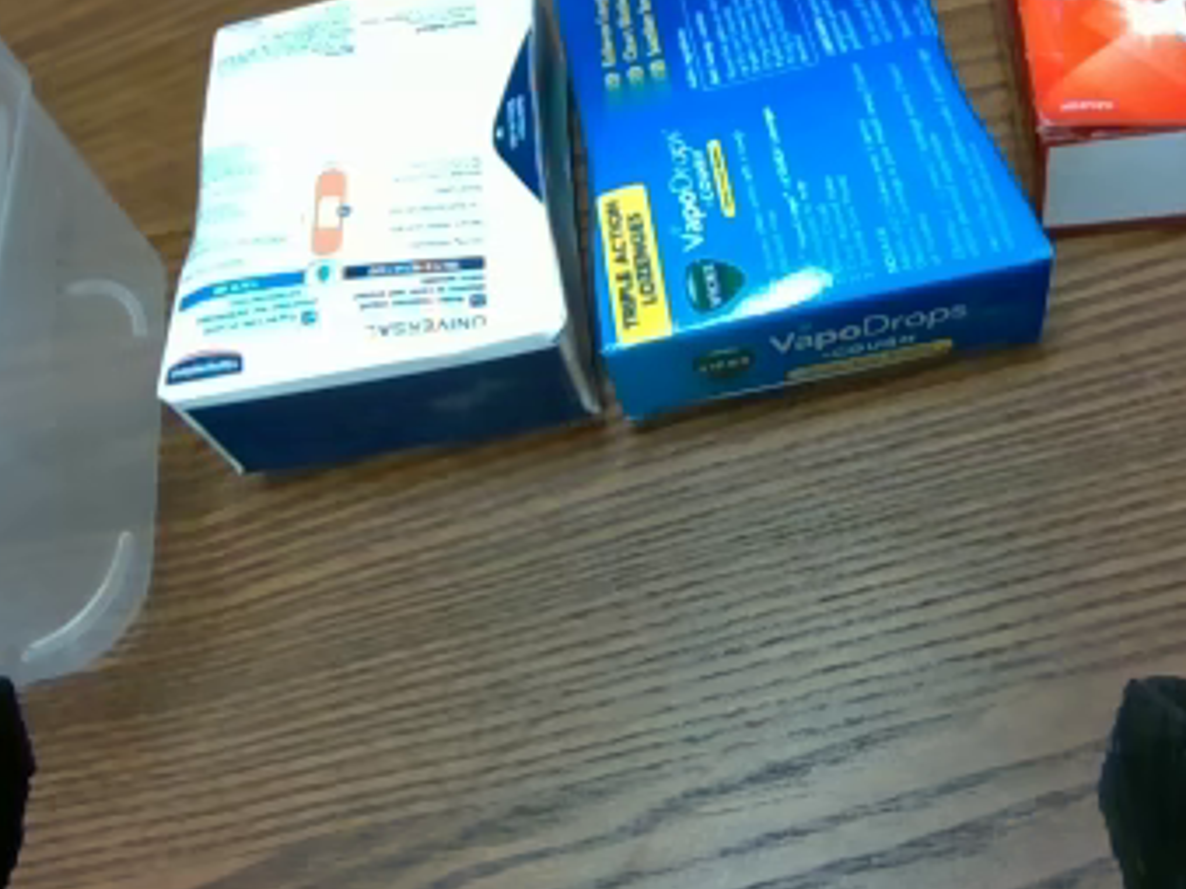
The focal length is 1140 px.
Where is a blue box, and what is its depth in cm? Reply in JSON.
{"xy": [820, 243], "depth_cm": 20.7}
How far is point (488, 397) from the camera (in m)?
0.220
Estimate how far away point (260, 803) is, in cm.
20.7
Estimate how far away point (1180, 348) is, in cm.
20.9
